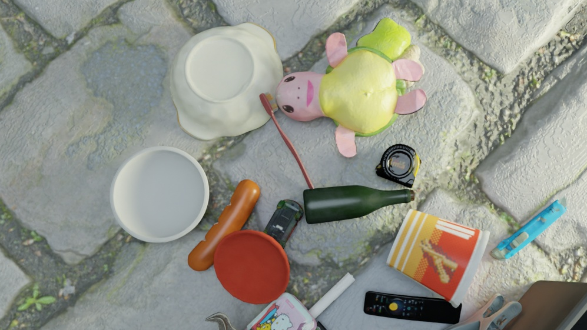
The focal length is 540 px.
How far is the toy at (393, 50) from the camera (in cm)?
88.7
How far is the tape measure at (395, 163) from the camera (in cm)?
87.0
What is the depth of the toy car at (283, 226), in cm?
84.7
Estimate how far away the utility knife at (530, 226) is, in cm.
87.6
